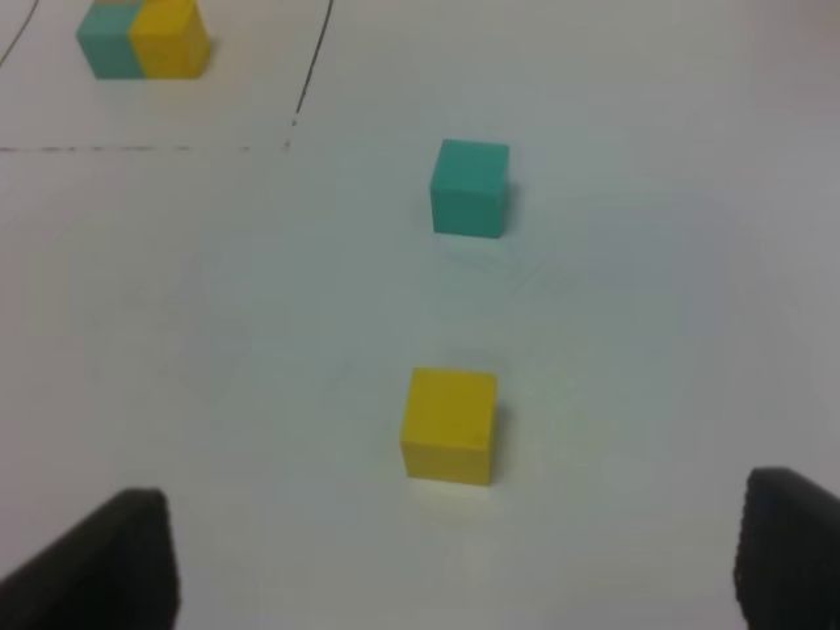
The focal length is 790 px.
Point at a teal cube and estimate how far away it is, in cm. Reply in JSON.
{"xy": [471, 188], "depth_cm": 40.5}
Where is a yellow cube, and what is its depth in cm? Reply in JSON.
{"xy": [449, 423], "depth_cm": 32.0}
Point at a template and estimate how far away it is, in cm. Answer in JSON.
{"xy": [142, 37], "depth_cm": 50.7}
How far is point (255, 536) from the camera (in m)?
0.335
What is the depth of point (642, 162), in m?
0.458
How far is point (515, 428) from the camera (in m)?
0.357
